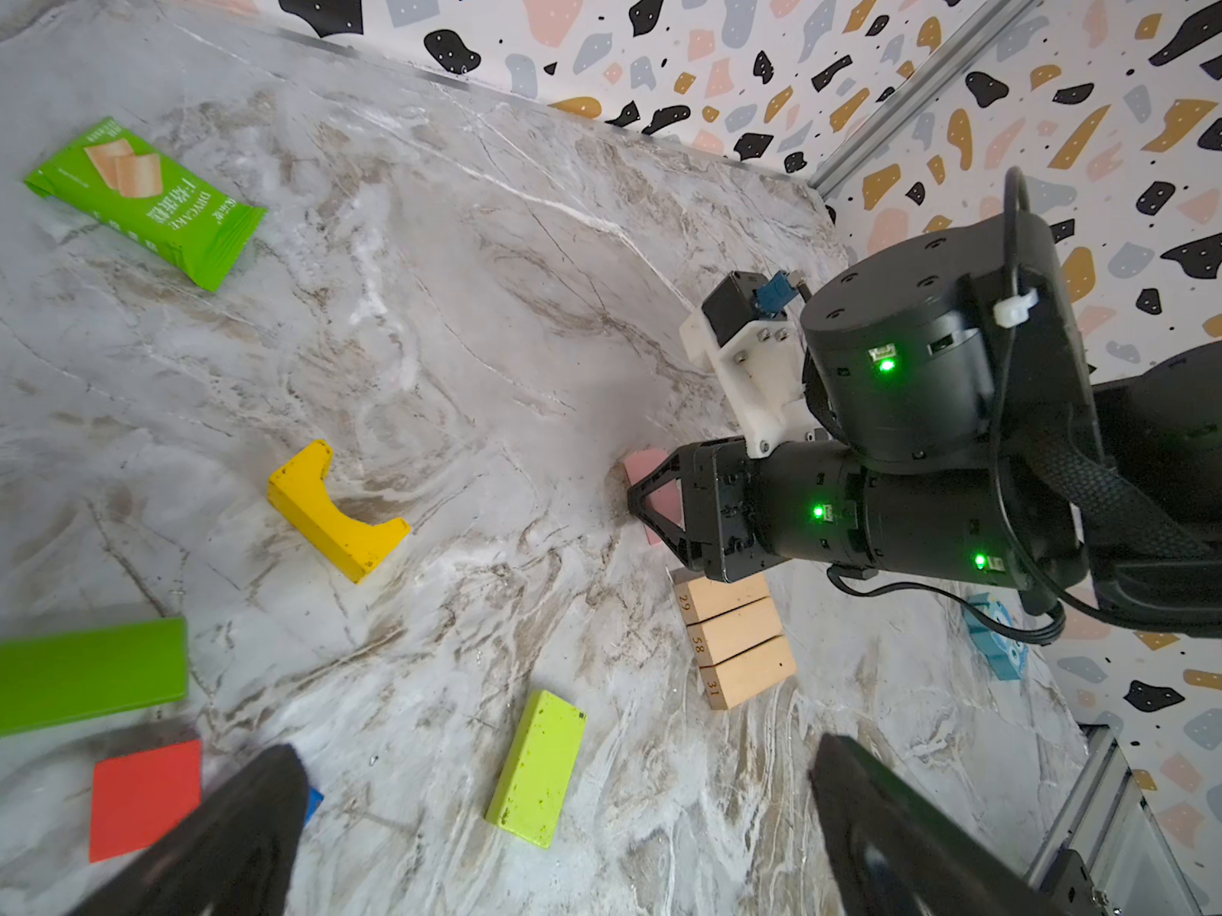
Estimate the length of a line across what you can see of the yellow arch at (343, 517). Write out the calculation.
True size ≈ 5.8 cm
Endpoints: (288, 462), (384, 558)
Apparent size = √((384 − 288)² + (558 − 462)²) = 136 px
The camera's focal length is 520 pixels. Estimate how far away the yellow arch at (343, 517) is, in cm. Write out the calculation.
Distance = focal length × true size ÷ apparent size = 520 × 5.8 ÷ 136 = 22.2 cm
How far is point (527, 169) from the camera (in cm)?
42.1
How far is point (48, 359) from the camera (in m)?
0.223
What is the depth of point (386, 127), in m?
0.362
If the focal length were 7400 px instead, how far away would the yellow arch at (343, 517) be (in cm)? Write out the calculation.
Distance = focal length × true size ÷ apparent size = 7400 × 5.8 ÷ 136 = 315.6 cm
